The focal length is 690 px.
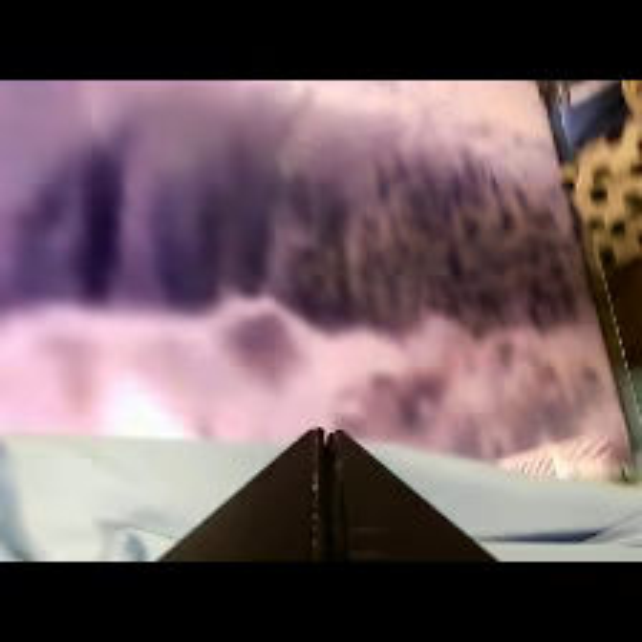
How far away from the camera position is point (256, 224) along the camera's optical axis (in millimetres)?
578

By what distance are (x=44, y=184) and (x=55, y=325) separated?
3.83 inches

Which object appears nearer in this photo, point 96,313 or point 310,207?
point 96,313

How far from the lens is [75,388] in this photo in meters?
0.435

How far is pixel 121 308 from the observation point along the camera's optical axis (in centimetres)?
47.1

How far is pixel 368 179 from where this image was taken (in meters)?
0.695

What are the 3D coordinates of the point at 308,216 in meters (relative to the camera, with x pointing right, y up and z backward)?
(0.007, 0.105, -0.623)

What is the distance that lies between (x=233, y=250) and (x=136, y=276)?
3.74 inches

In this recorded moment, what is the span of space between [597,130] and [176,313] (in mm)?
688

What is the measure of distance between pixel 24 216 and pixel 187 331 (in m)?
0.135

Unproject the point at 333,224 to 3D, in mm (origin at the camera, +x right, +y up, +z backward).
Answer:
(31, 100, -642)

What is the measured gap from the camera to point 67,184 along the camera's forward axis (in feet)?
1.538

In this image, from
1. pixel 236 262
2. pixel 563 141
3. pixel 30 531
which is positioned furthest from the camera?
pixel 563 141

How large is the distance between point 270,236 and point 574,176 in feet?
1.851

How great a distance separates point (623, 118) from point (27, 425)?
81.2 centimetres

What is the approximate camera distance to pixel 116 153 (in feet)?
1.648

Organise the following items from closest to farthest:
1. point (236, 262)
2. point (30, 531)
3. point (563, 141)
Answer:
point (30, 531)
point (236, 262)
point (563, 141)

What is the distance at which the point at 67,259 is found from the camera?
0.454 m

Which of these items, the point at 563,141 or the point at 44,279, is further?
the point at 563,141

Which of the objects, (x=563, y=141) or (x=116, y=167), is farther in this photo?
(x=563, y=141)

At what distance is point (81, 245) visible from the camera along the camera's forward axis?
0.464m

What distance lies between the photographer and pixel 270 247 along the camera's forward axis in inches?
22.90

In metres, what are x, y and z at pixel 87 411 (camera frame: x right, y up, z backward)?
(-0.135, -0.050, -0.435)
